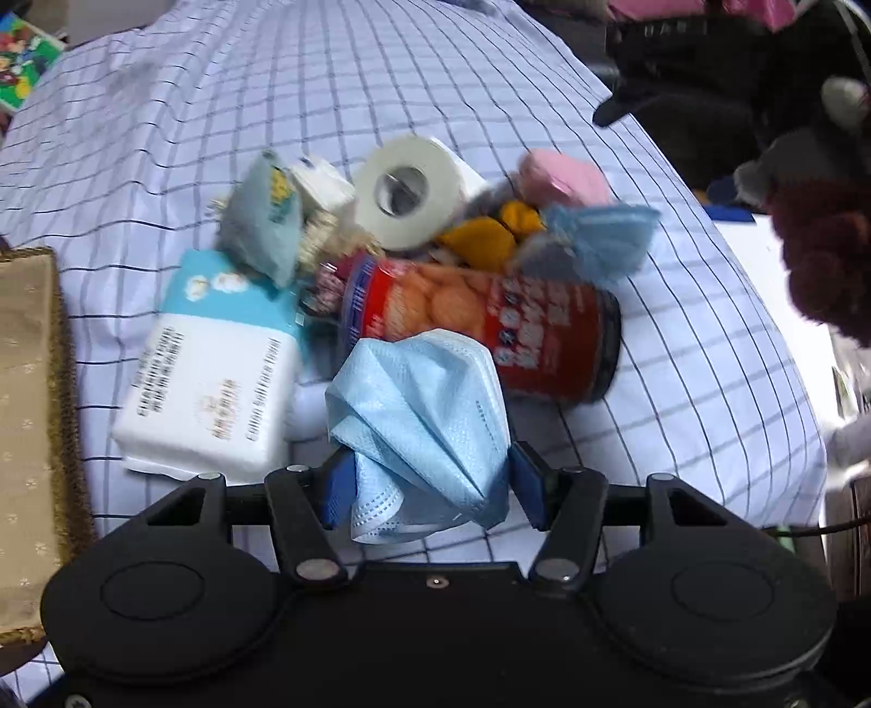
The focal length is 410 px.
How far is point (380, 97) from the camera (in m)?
0.362
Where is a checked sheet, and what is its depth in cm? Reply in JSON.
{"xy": [163, 136], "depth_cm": 29.3}
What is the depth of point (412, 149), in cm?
28.3
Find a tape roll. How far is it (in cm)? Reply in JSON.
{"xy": [403, 194], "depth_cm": 29.9}
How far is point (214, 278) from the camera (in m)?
0.226
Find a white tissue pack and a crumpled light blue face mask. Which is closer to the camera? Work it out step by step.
White tissue pack: at (209, 382), depth ≈ 19.4 cm
Crumpled light blue face mask: at (419, 414), depth ≈ 13.3 cm
Compare the depths: 13.3 < 19.4
Answer: crumpled light blue face mask
